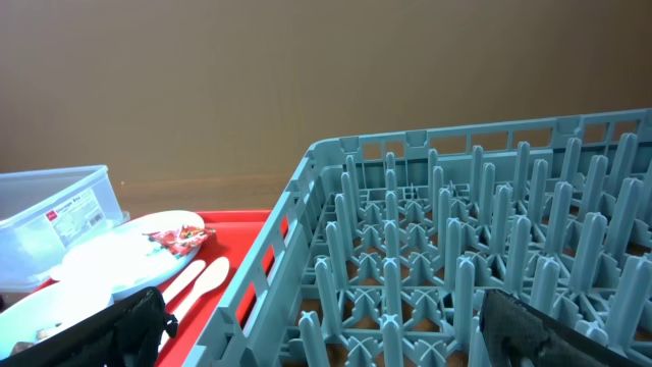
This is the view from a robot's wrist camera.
(1) Find the depth of the spoon at (199, 280).
Solution: Roughly 0.382 m
(2) am i right that point (263, 276) is further from camera than point (131, 95)
Write 1 for yes and 0 for no.
Solution: 0
(3) Point (129, 56) — depth?
Solution: Roughly 0.619 m
(4) I'm trying to tell which is farther from the camera, point (15, 350) or point (323, 74).
Solution: Point (323, 74)
(5) distance from camera to point (251, 277)?
Solution: Roughly 0.252 m
(6) Please compute the straight-line distance between point (263, 276) and the spoon at (199, 280).
Solution: Roughly 0.148 m
